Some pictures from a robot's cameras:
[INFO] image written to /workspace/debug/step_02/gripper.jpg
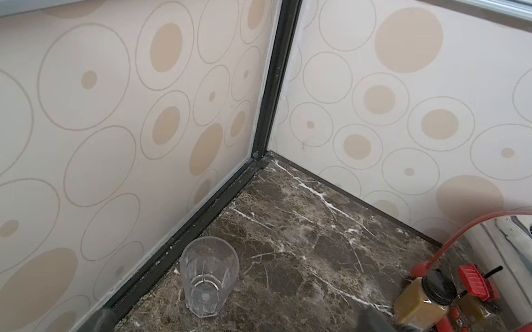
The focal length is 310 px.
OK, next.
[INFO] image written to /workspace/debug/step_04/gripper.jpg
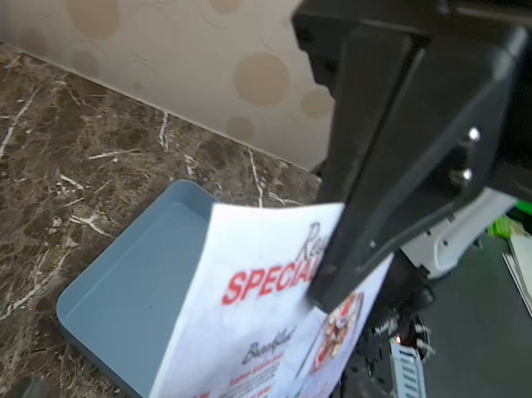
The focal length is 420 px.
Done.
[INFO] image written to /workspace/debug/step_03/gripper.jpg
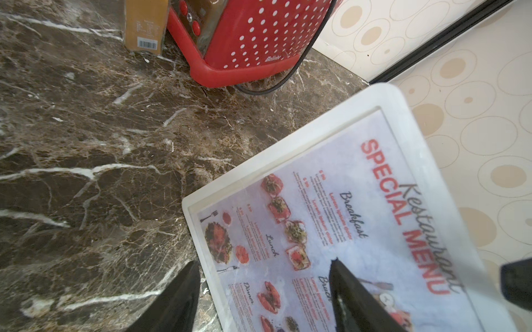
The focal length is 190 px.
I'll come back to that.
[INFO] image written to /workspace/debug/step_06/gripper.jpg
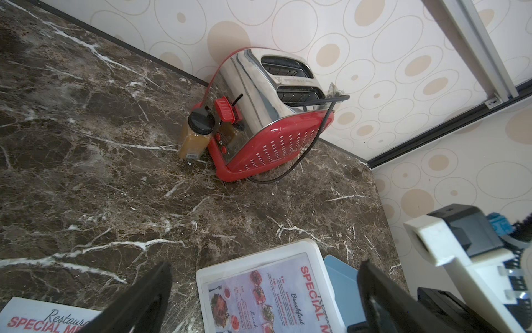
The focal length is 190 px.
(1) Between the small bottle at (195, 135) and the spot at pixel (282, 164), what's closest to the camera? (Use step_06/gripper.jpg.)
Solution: small bottle at (195, 135)
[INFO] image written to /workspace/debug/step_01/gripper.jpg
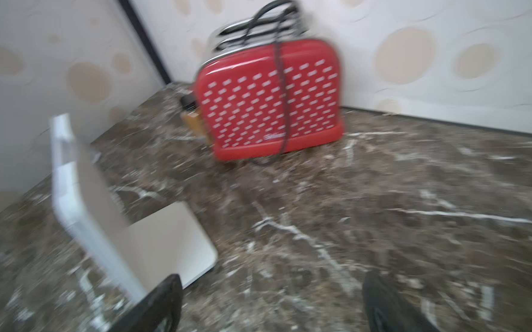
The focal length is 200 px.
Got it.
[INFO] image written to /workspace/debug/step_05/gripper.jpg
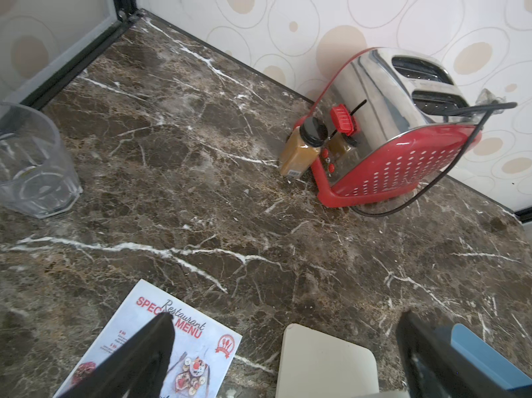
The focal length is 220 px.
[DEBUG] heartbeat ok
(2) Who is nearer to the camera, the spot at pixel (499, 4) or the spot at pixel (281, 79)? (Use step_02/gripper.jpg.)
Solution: spot at pixel (499, 4)
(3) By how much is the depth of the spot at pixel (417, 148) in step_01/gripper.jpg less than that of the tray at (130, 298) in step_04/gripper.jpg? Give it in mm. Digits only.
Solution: 127
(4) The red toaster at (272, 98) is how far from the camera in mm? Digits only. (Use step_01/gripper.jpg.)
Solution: 331
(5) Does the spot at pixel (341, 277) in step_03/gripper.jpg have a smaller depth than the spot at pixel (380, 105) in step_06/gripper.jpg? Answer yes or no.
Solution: Yes
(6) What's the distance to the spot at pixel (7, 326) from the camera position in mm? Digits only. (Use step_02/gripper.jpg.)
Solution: 342
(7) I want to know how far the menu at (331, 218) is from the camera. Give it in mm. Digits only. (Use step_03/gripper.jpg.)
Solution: 123
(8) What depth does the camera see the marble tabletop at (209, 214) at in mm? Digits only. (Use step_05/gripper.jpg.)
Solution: 336
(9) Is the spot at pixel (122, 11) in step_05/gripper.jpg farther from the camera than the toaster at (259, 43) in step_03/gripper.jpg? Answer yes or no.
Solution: Yes
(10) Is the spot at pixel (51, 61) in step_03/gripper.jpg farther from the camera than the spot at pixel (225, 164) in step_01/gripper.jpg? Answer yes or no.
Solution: No
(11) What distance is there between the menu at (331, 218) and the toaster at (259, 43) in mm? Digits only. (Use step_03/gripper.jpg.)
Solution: 236
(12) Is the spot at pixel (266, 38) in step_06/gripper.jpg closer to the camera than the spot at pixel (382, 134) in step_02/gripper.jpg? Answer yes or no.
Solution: Yes
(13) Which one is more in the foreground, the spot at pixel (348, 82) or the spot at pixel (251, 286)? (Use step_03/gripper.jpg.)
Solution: spot at pixel (251, 286)
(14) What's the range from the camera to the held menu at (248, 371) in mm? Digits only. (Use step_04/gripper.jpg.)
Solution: 124
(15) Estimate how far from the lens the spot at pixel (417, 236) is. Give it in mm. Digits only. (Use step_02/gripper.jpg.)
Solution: 697
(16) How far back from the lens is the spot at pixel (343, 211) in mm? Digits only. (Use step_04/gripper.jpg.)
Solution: 128
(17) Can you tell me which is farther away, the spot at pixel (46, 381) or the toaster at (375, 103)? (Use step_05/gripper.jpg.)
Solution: toaster at (375, 103)
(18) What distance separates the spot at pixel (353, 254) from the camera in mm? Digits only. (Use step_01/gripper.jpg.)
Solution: 280
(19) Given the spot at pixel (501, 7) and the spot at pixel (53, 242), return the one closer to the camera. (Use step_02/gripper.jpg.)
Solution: spot at pixel (53, 242)
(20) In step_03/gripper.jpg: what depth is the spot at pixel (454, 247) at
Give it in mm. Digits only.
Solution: 91
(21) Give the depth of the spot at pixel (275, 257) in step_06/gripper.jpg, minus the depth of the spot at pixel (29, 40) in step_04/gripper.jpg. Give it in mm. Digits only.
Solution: -528
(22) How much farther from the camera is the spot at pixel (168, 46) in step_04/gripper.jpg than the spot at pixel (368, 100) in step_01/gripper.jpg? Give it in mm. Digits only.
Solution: 249
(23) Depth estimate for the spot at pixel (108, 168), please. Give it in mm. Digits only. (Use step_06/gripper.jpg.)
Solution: 302
